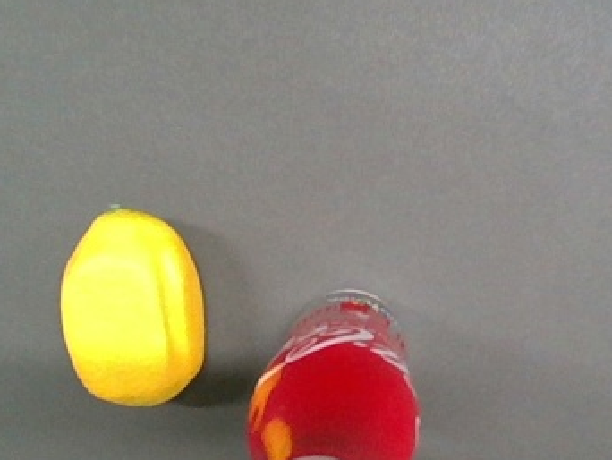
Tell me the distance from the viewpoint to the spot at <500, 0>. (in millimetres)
I'd say 295 millimetres.
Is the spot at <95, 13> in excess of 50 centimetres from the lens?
No.
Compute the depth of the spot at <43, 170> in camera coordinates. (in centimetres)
Somewhere near 31.4 centimetres.
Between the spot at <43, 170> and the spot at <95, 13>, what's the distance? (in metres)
Approximately 0.069 metres.
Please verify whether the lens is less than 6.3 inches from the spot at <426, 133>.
No.
